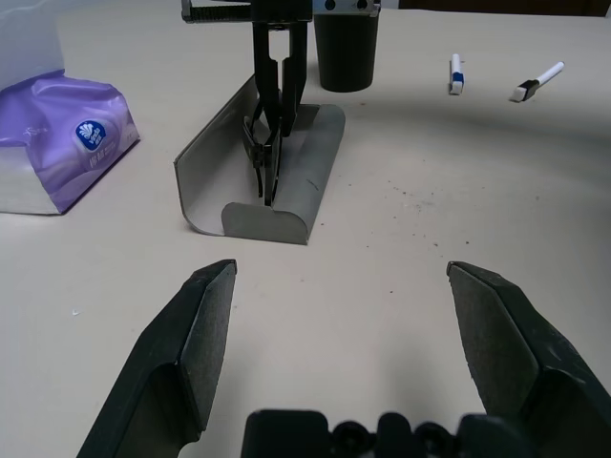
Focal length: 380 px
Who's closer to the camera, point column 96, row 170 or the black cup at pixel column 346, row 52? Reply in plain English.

I'd say point column 96, row 170.

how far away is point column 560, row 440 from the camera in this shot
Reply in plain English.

That's 6.8cm.

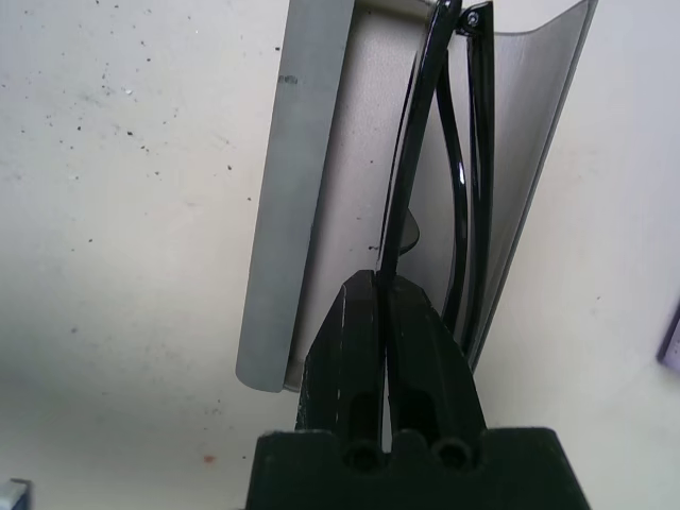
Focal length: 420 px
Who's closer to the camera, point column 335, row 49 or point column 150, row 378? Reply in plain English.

I'd say point column 335, row 49.

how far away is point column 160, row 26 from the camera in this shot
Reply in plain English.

That's 14.9cm.

